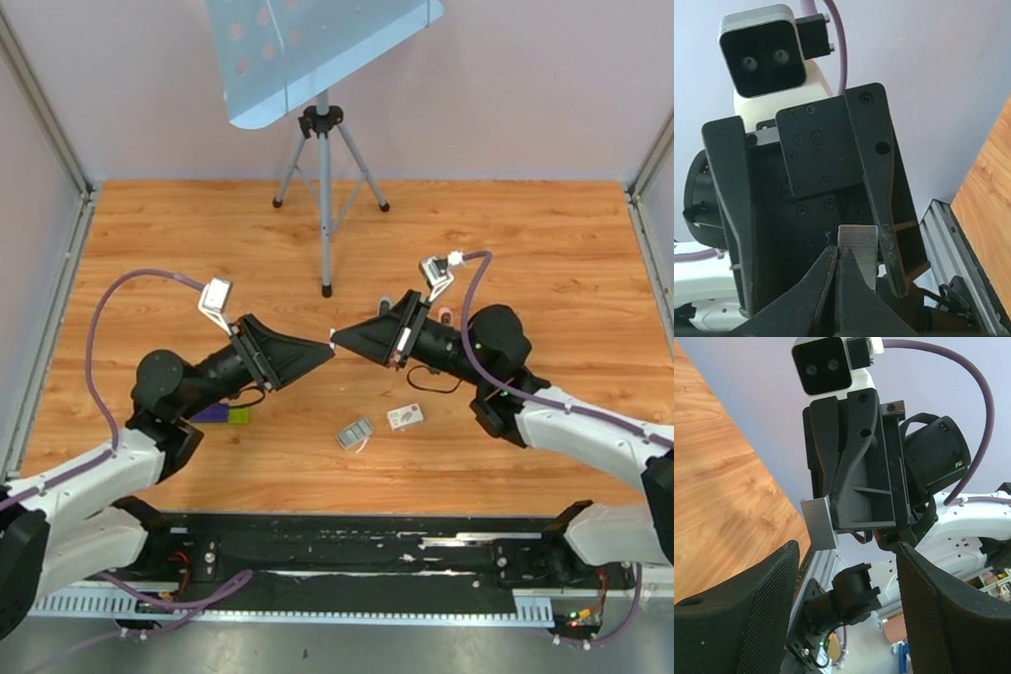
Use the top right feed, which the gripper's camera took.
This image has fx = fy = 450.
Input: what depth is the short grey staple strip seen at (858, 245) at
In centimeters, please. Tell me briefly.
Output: The short grey staple strip seen at (858, 245) sits 14.2 cm from the camera.
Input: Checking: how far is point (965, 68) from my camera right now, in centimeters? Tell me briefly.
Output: The range from the camera to point (965, 68) is 69.0 cm.
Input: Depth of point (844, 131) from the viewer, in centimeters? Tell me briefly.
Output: Point (844, 131) lies at roughly 23.9 cm from the camera.
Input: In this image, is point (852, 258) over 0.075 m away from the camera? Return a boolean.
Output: True
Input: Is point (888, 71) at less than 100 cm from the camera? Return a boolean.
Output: True
